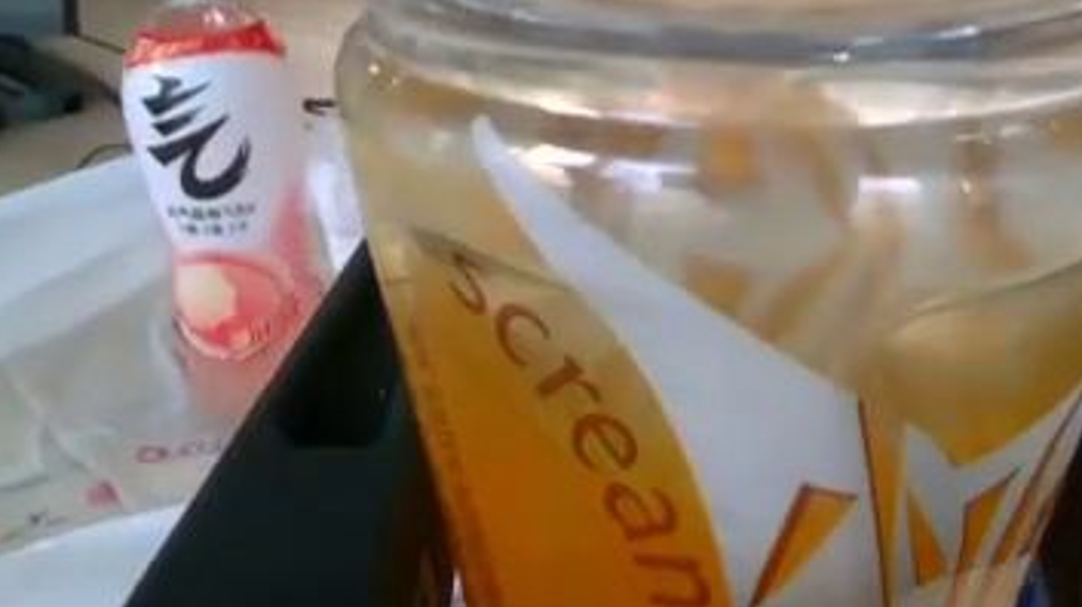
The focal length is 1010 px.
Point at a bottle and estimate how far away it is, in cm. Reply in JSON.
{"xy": [209, 87], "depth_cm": 37.7}
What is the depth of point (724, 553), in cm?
7.6
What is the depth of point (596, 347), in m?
0.071
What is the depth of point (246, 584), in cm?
6.8
